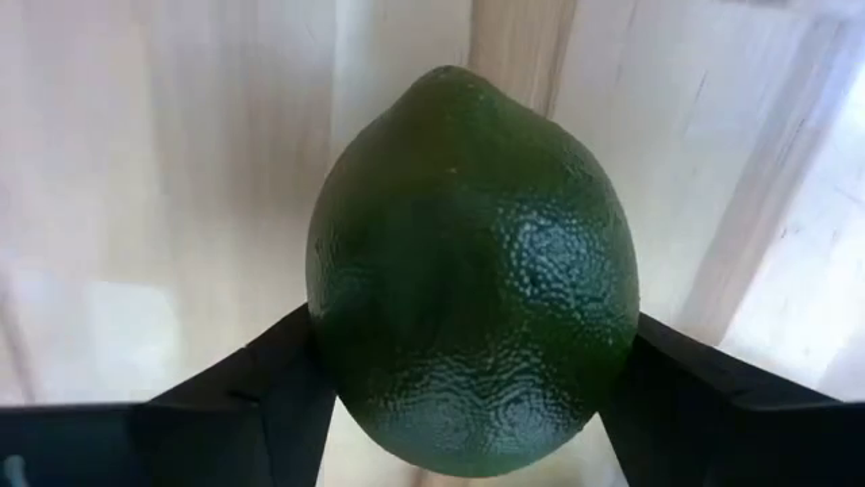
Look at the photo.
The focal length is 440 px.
What depth would a depth sensor at the camera report for the green fruit at pixel <473, 264>? Roughly is fine. Tell me briefly. Answer: Looks like 66 mm.
Do you know how wide the green fruit at pixel <473, 264> is? Roughly is fine. Answer in a sentence. Answer: That'd be about 62 mm.
